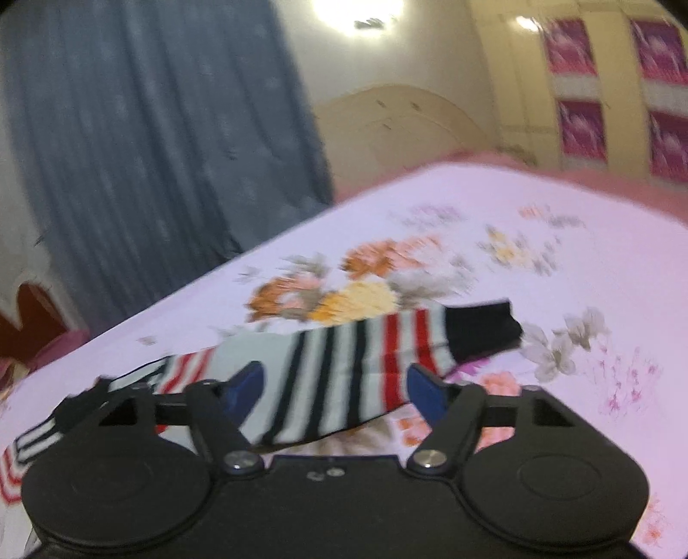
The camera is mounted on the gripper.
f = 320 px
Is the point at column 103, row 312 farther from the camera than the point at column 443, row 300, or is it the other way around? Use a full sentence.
Looking at the point at column 103, row 312 and the point at column 443, row 300, the one further back is the point at column 103, row 312.

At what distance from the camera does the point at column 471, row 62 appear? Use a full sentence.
The point at column 471, row 62 appears at a camera distance of 1.88 m.

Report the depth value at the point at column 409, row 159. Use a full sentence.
The estimated depth of the point at column 409, row 159 from the camera is 1.89 m.

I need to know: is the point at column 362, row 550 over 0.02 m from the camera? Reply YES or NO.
YES

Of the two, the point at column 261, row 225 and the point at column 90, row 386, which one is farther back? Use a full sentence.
Looking at the point at column 261, row 225 and the point at column 90, row 386, the one further back is the point at column 261, row 225.

